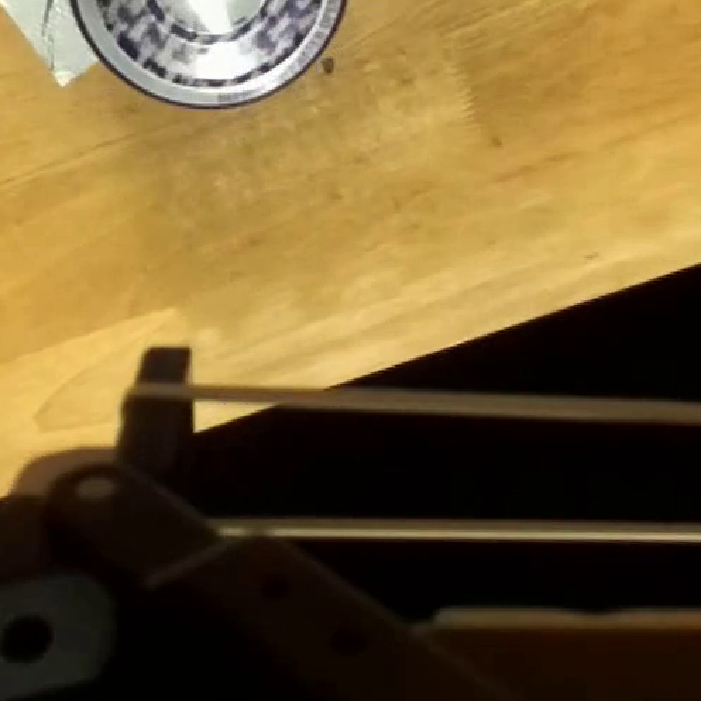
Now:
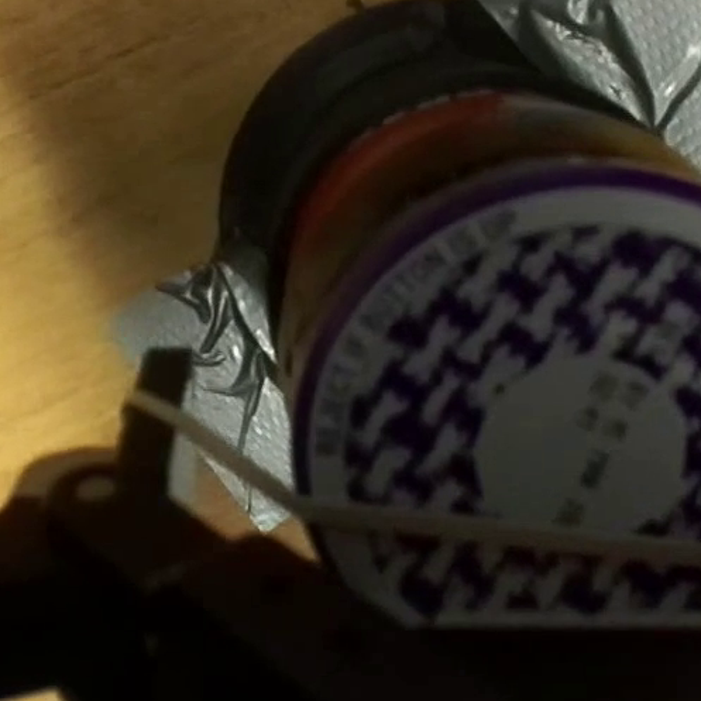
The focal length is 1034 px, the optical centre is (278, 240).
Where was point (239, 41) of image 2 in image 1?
out of view
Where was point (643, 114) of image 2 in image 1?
out of view
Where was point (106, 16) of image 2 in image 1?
out of view
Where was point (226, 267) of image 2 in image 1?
out of view
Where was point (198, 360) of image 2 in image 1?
out of view
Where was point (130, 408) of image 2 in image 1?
on the gripper
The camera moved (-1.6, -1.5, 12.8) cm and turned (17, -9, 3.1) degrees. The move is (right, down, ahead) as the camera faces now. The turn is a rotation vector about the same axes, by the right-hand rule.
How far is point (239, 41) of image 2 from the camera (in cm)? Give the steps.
Match in image 1: out of view, so can't triangulate
Depth by eye ≈ 24.4 cm
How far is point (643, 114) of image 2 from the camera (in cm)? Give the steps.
Match in image 1: out of view, so can't triangulate
Depth by eye ≈ 24.4 cm
